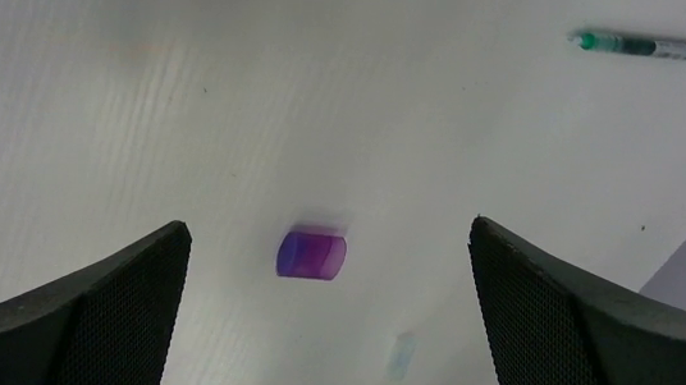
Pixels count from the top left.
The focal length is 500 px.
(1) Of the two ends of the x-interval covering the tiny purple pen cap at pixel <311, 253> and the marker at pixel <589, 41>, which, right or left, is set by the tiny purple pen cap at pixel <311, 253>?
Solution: left
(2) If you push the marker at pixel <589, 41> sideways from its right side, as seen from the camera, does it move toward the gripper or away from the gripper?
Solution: toward the gripper
